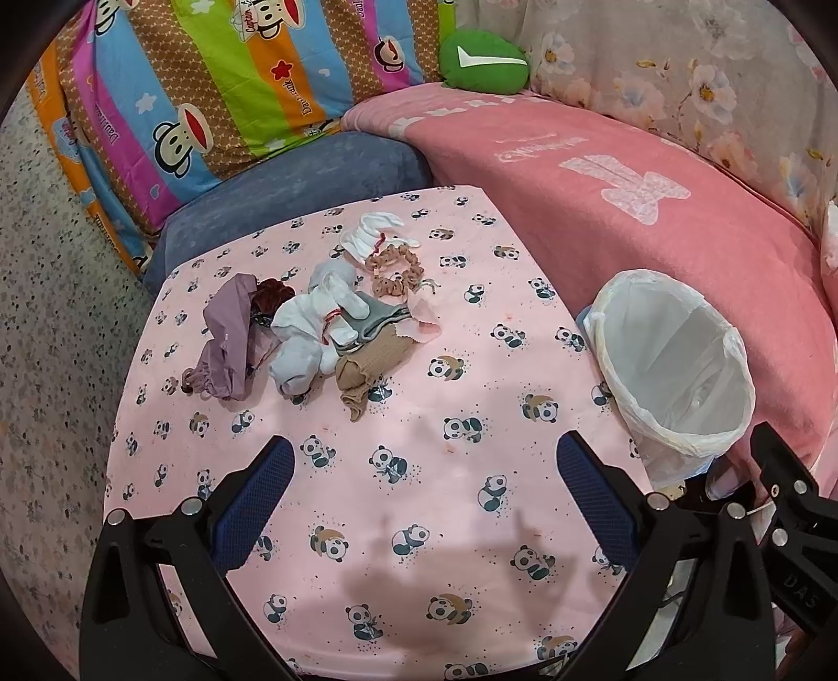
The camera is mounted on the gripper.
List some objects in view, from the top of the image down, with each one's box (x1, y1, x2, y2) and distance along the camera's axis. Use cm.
pink cloth: [105, 187, 648, 681], 23.1 cm
white cloth glove: [339, 212, 420, 263], 43.7 cm
tan scrunchie: [365, 244, 424, 298], 38.7 cm
trash bin with white bag: [583, 270, 755, 488], 39.3 cm
purple cloth: [183, 273, 279, 400], 29.3 cm
pink cloth: [395, 284, 442, 343], 33.3 cm
green-gray cloth: [336, 291, 410, 354], 36.7 cm
tan scrunchie: [335, 324, 416, 422], 29.7 cm

